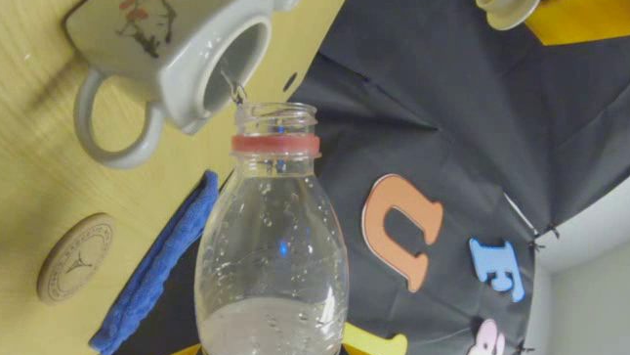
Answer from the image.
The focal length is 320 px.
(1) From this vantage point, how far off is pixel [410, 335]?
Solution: 75.9 centimeters
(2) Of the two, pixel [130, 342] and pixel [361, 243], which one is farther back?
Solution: Pixel [361, 243]
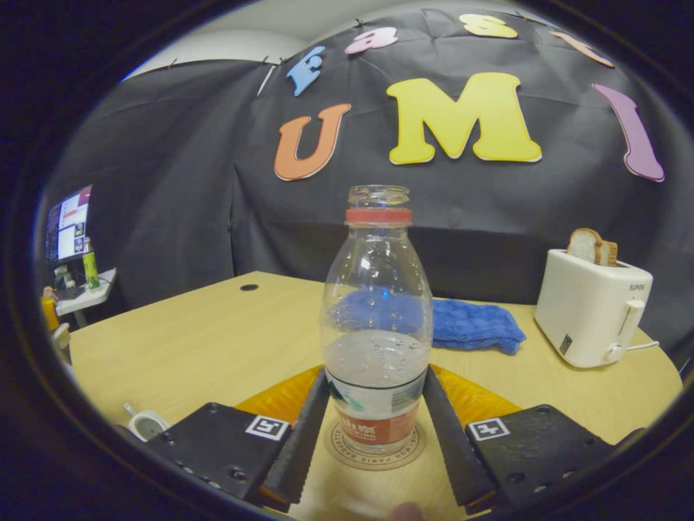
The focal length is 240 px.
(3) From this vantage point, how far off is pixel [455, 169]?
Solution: 43.7 centimeters
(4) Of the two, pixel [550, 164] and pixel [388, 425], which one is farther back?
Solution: Pixel [550, 164]
